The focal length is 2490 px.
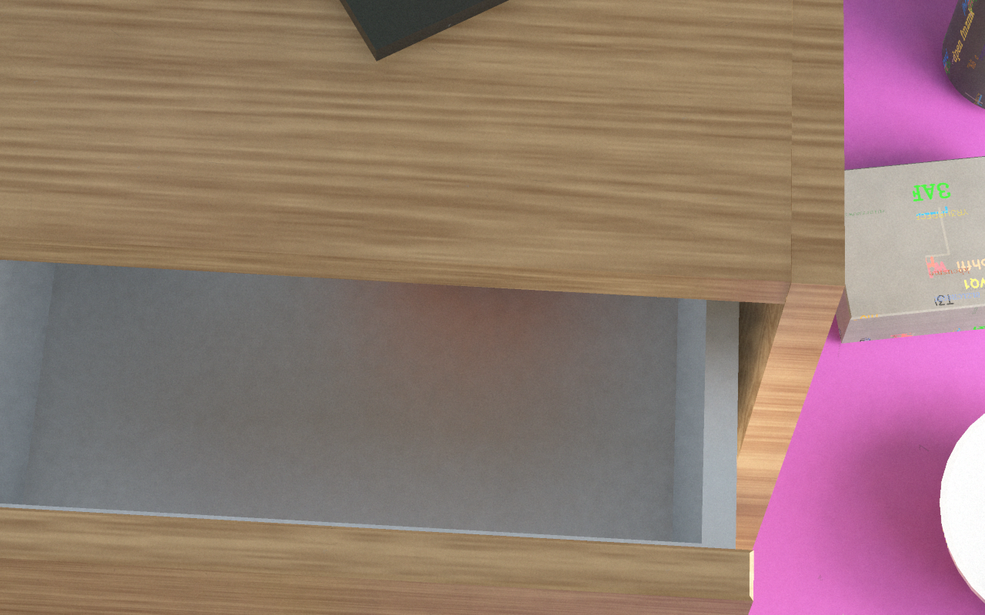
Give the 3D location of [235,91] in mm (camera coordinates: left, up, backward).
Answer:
(61, 51, -590)

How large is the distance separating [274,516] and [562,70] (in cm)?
16.1

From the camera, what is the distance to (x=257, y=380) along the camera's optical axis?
0.696 m

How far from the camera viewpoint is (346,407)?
69.3cm

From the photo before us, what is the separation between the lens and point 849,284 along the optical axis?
112.6 centimetres

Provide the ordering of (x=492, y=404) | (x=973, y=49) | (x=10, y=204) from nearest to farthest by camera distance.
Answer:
1. (x=10, y=204)
2. (x=492, y=404)
3. (x=973, y=49)

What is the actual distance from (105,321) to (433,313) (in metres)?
0.093

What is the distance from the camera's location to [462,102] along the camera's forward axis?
1.936 ft

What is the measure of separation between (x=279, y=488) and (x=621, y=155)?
157 millimetres

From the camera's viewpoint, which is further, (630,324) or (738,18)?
(630,324)

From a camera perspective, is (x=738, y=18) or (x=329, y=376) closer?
(x=738, y=18)

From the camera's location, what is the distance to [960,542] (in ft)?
3.562

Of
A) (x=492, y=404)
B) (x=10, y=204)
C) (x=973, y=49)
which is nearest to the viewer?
(x=10, y=204)

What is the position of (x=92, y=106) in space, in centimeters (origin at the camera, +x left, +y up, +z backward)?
(9.4, 4.7, -58.8)

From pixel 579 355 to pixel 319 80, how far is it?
5.68 inches

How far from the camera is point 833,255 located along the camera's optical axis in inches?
22.63

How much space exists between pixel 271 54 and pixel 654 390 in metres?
0.165

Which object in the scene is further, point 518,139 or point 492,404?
point 492,404

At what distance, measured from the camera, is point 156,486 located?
683 millimetres

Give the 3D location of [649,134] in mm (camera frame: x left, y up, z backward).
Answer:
(-37, 41, -588)

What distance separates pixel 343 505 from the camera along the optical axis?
68.1 cm

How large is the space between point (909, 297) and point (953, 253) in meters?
0.031

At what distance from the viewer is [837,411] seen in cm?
113.1
